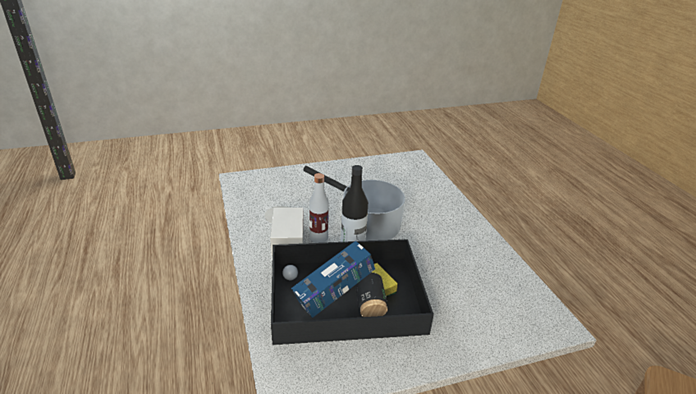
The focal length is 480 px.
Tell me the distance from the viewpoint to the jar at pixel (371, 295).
1.22 metres.
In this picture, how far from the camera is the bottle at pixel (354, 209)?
1.37 metres.
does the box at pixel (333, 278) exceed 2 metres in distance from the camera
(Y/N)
N.
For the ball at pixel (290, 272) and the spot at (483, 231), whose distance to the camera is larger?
The spot at (483, 231).
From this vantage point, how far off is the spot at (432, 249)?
1.53 metres.
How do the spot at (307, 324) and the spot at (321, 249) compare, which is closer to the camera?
The spot at (307, 324).
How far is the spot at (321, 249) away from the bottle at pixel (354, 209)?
0.16 metres.
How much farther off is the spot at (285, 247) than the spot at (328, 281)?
0.21 metres.
